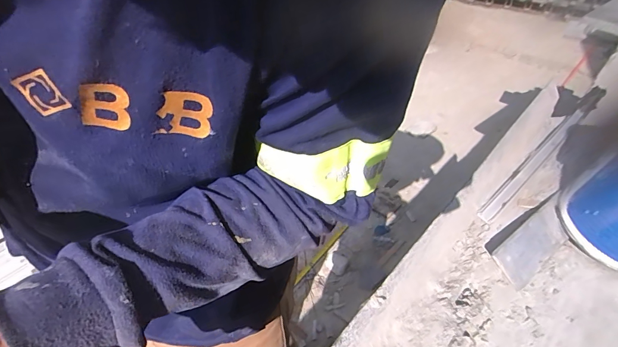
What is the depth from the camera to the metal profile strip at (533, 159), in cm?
42.7
